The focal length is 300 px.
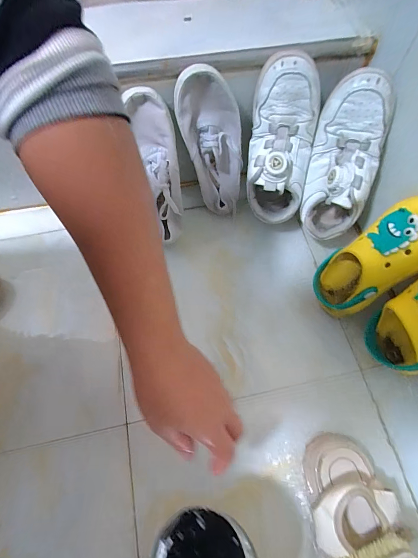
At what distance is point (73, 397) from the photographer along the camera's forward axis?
1.241ft

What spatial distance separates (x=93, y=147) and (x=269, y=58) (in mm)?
299

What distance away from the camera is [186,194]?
0.49 meters

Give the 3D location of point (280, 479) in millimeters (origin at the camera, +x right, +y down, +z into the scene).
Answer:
(80, 223, 338)

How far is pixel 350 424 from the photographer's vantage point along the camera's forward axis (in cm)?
36.3

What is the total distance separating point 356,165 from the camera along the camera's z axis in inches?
14.74

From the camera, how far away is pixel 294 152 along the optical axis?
0.40 metres

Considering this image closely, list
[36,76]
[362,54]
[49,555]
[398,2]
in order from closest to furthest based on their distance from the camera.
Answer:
[36,76]
[49,555]
[398,2]
[362,54]

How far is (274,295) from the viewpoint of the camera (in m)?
0.44

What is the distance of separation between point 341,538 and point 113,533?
0.23m

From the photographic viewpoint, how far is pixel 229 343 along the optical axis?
15.96 inches

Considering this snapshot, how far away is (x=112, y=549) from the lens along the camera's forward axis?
314 millimetres

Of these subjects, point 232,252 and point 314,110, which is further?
point 232,252

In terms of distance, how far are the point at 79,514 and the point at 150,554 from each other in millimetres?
88

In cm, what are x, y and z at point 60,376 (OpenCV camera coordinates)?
(-19.0, 12.5, 39.0)

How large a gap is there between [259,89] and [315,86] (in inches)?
2.59

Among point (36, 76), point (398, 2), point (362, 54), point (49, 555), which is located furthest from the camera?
point (362, 54)

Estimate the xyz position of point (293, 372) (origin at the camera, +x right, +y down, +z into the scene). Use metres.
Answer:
(0.110, 0.122, 0.394)

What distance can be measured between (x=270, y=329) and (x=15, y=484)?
0.35m

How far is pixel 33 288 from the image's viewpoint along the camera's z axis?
0.45m

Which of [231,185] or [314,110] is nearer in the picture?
[314,110]

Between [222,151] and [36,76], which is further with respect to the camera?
[222,151]

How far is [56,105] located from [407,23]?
0.40 m
